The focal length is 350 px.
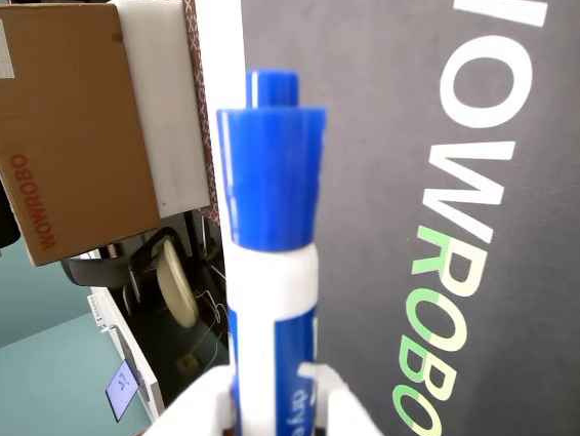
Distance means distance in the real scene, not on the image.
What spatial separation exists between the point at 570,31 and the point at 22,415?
294.8 cm

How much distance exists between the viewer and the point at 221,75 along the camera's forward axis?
0.340 metres

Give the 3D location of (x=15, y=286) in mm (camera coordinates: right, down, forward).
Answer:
(-2026, 508, 2635)

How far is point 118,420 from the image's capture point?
6.134 feet

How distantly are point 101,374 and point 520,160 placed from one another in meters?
2.831

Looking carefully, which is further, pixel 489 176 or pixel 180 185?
pixel 180 185

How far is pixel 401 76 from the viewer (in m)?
0.190

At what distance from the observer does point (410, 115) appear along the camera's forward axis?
0.192 meters

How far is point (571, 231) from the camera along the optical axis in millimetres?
148

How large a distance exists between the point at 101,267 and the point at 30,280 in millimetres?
1060

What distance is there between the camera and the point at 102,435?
1.992m

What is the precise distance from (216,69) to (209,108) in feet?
0.154

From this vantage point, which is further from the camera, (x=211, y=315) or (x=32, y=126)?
(x=211, y=315)

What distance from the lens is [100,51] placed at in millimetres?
596

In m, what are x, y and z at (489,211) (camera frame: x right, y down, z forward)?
(0.097, -0.003, 0.173)

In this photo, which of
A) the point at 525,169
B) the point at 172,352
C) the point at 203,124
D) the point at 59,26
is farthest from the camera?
the point at 172,352

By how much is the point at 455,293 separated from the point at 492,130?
0.091 meters

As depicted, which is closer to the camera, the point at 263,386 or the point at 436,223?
the point at 263,386

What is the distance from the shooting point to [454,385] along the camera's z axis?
0.221 m

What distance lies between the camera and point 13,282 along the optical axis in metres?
2.615

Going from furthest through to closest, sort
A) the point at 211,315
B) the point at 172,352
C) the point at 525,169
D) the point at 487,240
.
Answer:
the point at 211,315
the point at 172,352
the point at 487,240
the point at 525,169

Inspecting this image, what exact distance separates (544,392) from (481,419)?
5.0cm

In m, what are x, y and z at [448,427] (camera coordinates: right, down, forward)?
(0.104, 0.137, 0.234)
